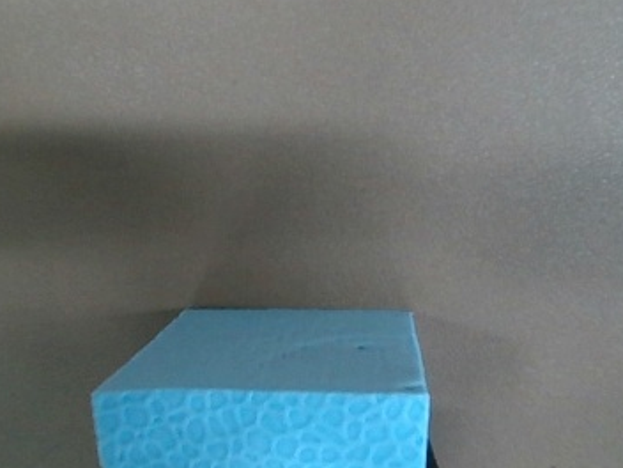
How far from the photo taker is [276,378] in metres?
0.127

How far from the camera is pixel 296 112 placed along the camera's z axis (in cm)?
17.1

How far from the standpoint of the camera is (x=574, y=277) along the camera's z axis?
0.168 metres

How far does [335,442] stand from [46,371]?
103 mm

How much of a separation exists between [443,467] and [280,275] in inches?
2.58

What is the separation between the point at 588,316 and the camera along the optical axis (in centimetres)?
16.9

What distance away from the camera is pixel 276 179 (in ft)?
0.571

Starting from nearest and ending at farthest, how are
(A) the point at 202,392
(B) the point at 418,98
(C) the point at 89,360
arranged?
(A) the point at 202,392, (B) the point at 418,98, (C) the point at 89,360

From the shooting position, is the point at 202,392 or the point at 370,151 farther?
the point at 370,151

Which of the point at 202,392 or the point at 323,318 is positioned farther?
the point at 323,318

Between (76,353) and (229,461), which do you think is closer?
(229,461)

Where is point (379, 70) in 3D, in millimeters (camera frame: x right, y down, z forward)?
(17, -40, 167)

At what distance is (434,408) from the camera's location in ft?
0.581

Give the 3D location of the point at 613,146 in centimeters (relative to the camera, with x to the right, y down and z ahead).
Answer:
(7.3, -2.1, 16.2)

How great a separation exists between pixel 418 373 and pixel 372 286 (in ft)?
0.155

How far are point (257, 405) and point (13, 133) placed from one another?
0.354 ft

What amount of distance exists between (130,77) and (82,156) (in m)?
0.024

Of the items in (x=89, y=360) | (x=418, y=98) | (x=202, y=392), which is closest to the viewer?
(x=202, y=392)

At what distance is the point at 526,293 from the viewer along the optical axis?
0.170 metres

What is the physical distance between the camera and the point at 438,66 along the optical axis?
0.165 meters

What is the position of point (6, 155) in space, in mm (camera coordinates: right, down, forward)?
(-81, -21, 182)

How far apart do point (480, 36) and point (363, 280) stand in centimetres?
6.6

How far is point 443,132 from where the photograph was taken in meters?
0.167
